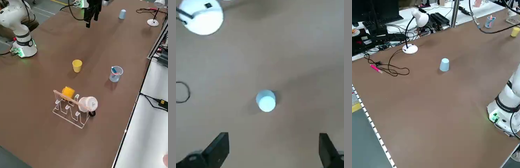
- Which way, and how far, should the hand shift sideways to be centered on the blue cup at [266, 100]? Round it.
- left 0.06m
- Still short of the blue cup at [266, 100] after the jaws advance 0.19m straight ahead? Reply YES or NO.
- YES
